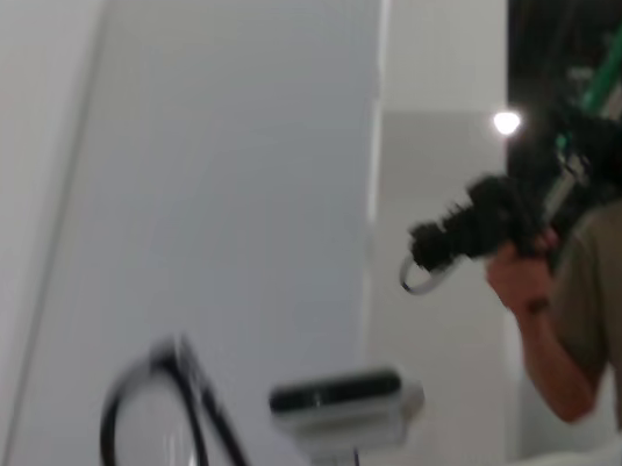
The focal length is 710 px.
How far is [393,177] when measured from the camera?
177.4 cm

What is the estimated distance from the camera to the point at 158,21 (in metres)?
0.946

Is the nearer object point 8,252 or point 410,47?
point 8,252

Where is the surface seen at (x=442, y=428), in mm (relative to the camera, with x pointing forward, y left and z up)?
(1453, -270, -402)

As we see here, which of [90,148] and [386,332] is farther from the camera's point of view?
[386,332]

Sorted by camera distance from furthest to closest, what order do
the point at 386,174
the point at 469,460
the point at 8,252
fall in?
the point at 386,174, the point at 469,460, the point at 8,252

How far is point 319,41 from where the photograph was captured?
0.924 metres

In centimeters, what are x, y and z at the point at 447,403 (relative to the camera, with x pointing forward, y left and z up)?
(148.2, -28.5, -35.9)

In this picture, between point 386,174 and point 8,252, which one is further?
point 386,174

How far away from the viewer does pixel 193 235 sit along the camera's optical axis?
834mm

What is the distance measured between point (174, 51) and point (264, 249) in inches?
11.83

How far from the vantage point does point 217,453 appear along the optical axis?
0.742 metres

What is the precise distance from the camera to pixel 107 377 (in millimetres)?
776

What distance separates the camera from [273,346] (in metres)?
0.781

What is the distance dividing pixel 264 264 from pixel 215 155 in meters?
0.156

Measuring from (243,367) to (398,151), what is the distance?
3.685 feet

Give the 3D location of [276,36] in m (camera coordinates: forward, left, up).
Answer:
(0.930, 0.045, 0.255)

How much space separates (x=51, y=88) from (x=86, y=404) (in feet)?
1.233

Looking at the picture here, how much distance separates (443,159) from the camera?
1790mm

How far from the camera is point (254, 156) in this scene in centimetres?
86.9

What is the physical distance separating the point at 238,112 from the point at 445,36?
1158 millimetres

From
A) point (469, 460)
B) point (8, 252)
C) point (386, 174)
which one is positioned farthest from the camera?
point (386, 174)

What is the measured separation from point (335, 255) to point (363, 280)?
44mm
